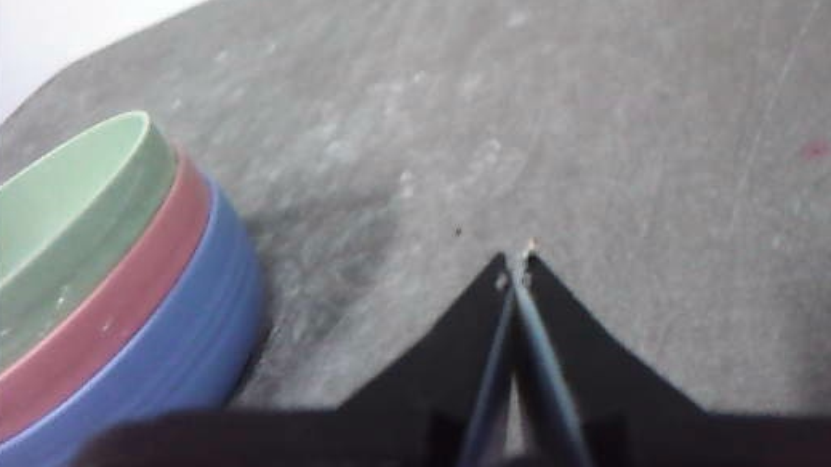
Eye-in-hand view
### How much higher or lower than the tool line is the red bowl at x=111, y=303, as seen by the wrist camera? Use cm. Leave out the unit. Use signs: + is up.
-7.5

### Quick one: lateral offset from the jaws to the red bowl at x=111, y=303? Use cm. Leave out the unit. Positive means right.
-14.0

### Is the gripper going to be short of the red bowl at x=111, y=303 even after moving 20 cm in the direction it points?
no

